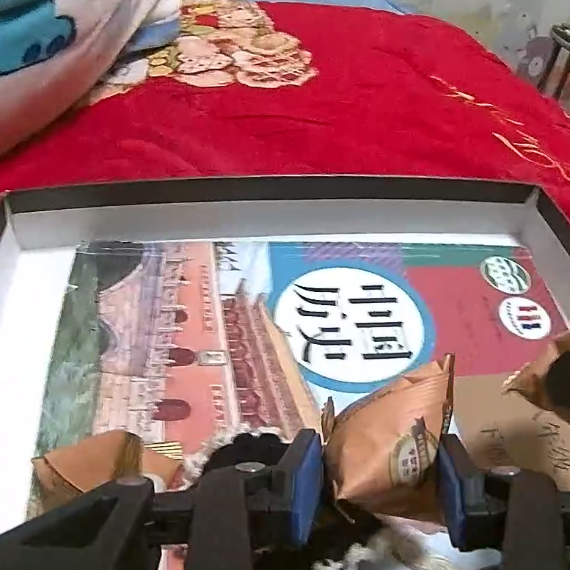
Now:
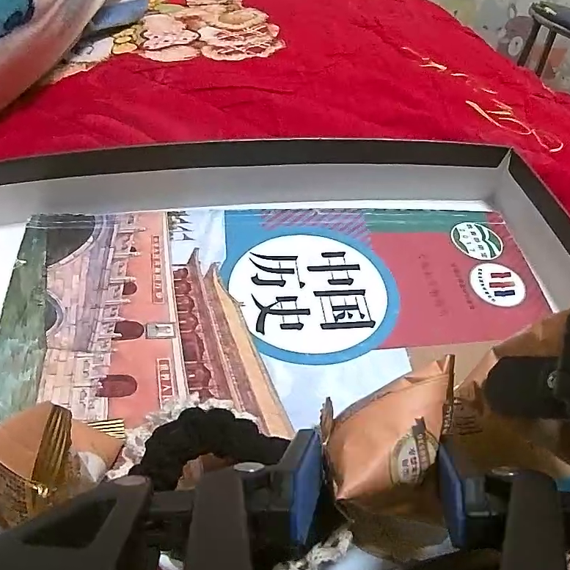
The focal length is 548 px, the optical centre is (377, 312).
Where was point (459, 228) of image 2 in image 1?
[489, 263]
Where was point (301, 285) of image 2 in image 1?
[343, 316]
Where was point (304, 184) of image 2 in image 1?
[343, 218]
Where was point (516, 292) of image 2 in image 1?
[542, 325]
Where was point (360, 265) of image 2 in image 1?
[397, 297]
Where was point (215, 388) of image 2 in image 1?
[266, 414]
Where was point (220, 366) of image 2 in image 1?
[270, 393]
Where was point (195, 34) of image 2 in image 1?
[229, 58]
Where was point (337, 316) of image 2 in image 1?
[377, 347]
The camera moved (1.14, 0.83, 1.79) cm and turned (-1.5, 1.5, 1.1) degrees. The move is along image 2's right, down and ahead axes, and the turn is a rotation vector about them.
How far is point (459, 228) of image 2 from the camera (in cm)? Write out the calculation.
In image 1: (489, 263)
Lens distortion: small
Without the rotation = (489, 263) rotated by (1.5, -1.5, -1.1) degrees = (473, 247)
Disparity in y = 247 - 228 = 19 px
Pixels from centre = 247 - 312 = -65 px
Depth = (focal length * move down - pixels from centre * move ahead) / disparity = (548 * 0.83 - (-65) * 1.79) / 19 = (454.84 - (-116.35)) / 19 = 571.19 / 19 = 30.1 cm
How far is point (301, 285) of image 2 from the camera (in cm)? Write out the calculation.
In image 1: (343, 316)
Lens distortion: small
Without the rotation = (343, 316) rotated by (1.5, -1.5, -1.1) degrees = (329, 302)
Disparity in x = 329 - 301 = 28 px
Pixels from centre = 329 - 377 = -48 px
Depth = (focal length * move right - pixels from centre * move ahead) / disparity = (548 * 1.14 - (-48) * 1.79) / 28 = (624.72 - (-85.92)) / 28 = 710.64 / 28 = 25.4 cm
